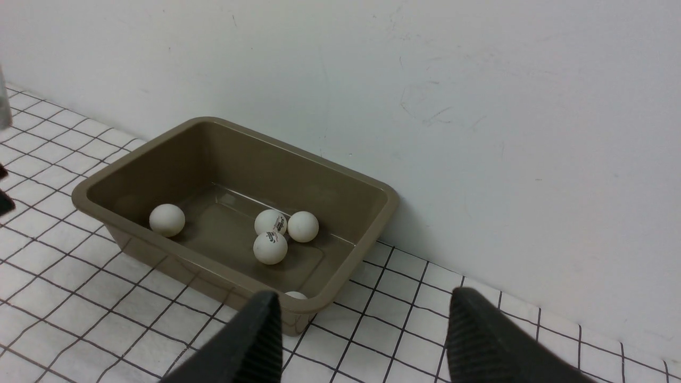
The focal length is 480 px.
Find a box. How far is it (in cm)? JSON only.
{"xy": [240, 128], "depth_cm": 62.9}
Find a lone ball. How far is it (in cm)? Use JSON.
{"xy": [167, 219], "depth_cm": 57.0}
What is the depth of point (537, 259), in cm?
55.5
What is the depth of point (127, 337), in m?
0.473
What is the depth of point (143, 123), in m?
0.722
